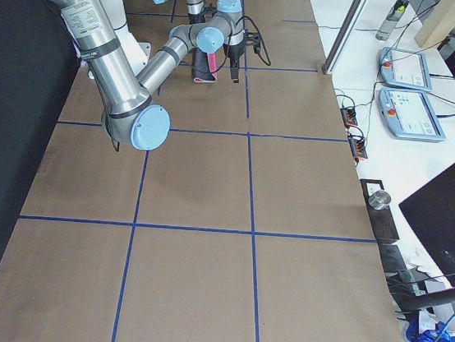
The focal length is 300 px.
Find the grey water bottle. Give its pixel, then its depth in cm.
(396, 12), 165.0 cm
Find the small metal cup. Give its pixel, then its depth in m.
(377, 200), 1.083 m
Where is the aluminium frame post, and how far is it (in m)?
(356, 20), 1.185 m
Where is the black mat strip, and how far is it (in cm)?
(385, 229), 105.2 cm
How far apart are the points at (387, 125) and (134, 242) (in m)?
1.213
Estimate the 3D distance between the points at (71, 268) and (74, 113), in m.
0.634
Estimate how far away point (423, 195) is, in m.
0.911
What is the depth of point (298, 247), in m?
0.979
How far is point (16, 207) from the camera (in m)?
1.170
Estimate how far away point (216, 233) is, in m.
1.005
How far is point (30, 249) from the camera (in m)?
0.979
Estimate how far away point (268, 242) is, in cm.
98.7
